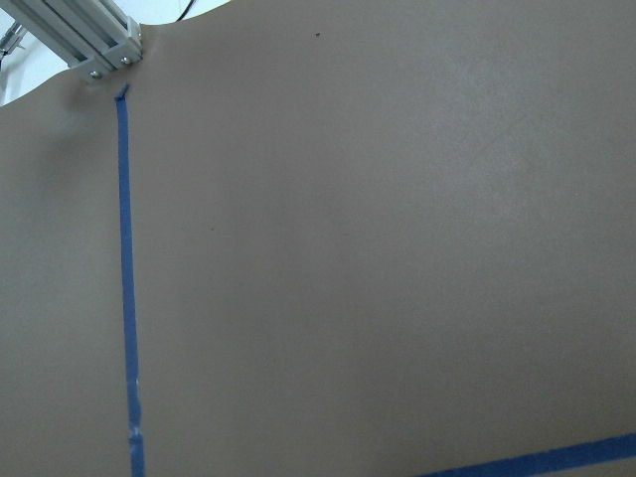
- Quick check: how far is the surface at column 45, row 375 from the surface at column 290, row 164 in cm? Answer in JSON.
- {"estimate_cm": 24.1}
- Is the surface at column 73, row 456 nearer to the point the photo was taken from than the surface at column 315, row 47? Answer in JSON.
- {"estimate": true}
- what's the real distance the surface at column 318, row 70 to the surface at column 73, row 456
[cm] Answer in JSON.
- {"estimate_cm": 32.9}
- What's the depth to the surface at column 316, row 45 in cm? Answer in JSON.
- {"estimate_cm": 36.6}
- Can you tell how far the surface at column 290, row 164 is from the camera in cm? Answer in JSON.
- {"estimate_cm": 33.6}
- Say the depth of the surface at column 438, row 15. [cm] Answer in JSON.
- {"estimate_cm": 33.8}
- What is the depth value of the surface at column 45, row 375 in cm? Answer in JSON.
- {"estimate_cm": 34.2}
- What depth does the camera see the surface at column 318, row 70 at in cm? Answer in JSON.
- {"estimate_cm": 35.7}
